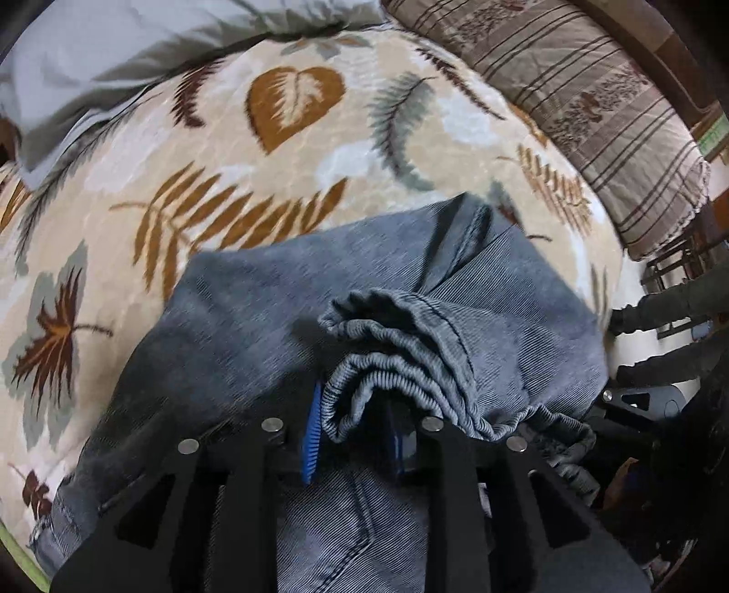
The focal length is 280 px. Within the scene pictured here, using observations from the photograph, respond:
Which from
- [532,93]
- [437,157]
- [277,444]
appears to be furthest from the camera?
[532,93]

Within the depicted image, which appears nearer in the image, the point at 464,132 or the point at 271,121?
the point at 271,121

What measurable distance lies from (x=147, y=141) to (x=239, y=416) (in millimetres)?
258

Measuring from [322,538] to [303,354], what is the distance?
0.318 feet

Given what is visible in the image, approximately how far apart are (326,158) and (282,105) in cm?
9.2

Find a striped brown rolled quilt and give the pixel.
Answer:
(592, 100)

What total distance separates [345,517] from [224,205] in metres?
0.207

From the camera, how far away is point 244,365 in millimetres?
124

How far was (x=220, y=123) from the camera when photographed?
0.670 ft

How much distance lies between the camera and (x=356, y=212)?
0.194 metres

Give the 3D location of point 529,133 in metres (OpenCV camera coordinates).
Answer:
(0.267, -0.245, 0.301)

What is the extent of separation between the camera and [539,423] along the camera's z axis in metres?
0.118

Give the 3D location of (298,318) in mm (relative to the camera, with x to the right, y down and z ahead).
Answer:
(-25, 10, 135)

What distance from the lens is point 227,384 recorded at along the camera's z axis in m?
0.119

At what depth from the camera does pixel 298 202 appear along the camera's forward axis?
0.191 meters

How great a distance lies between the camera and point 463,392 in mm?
102

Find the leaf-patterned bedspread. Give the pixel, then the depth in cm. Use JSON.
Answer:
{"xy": [218, 182], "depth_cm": 18.5}

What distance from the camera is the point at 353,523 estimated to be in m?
0.104

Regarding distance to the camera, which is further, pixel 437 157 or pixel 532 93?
pixel 532 93
